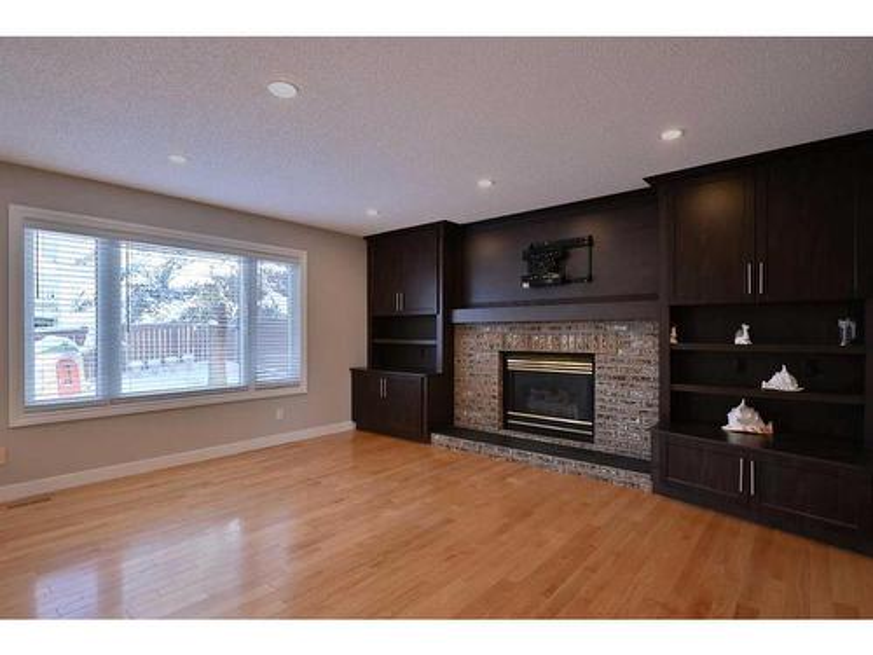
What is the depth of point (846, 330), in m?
3.072
